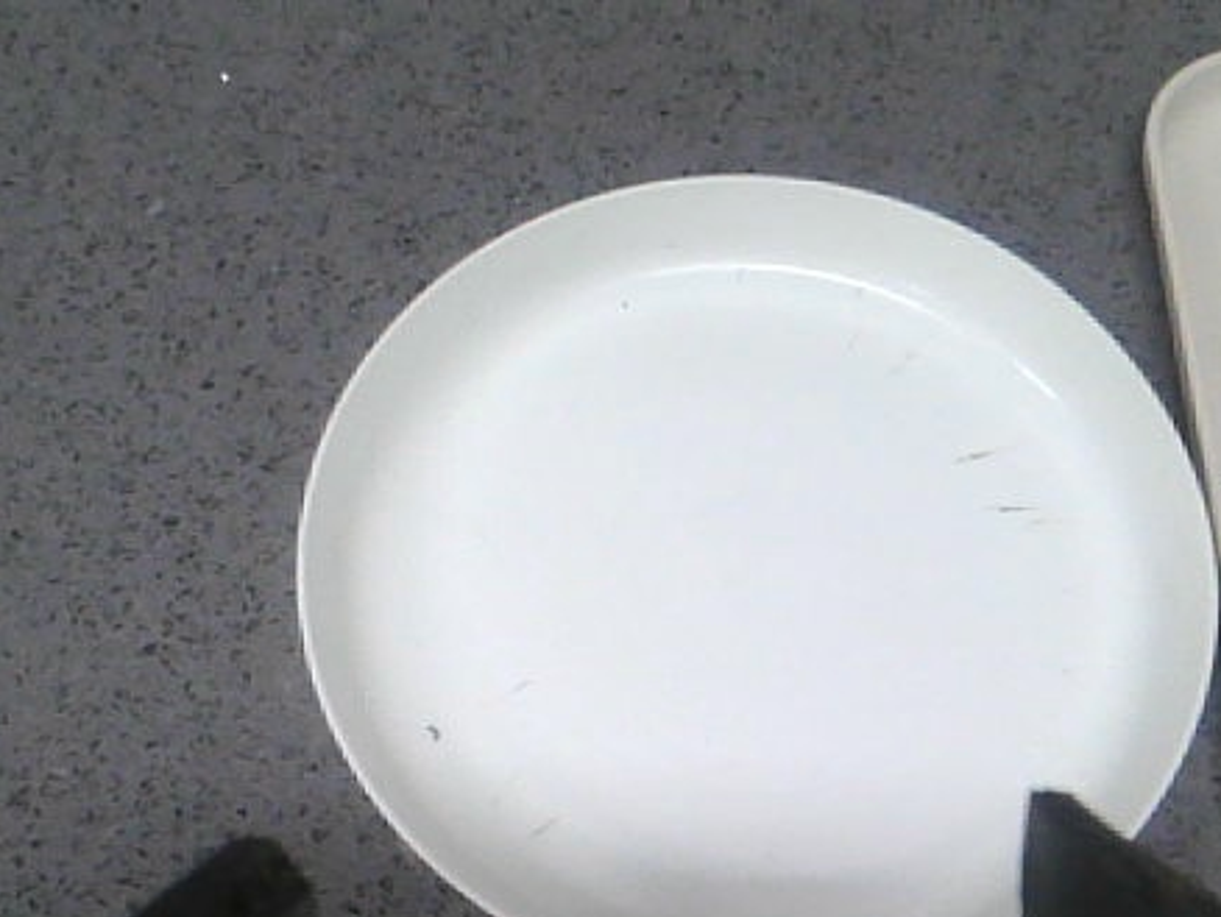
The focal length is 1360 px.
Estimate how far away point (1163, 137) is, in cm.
34.0
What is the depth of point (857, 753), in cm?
27.3
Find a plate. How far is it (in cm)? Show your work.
Position in the image: (756, 536)
Endpoints: (299, 588), (1214, 588)
Size in pixels = 1214 - 299 = 915 px
Actual size ≈ 18.1 cm
Distance from the camera = focal length × actual size / size in pixels = 1360 × 18.1 / 915 = 26.9 cm
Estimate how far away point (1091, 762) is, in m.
0.270
